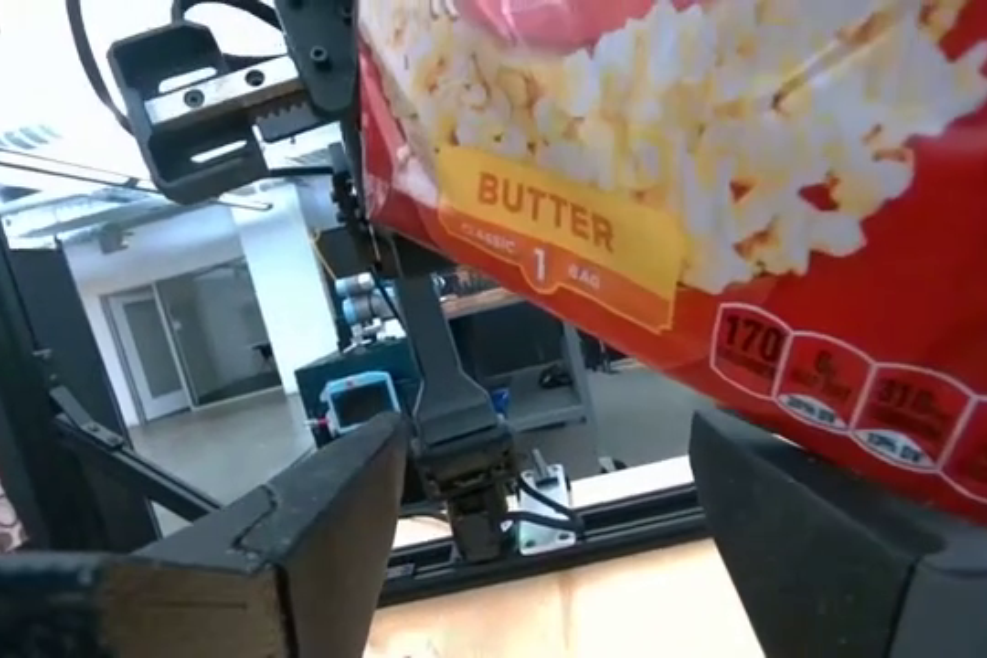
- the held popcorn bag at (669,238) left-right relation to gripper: Right.
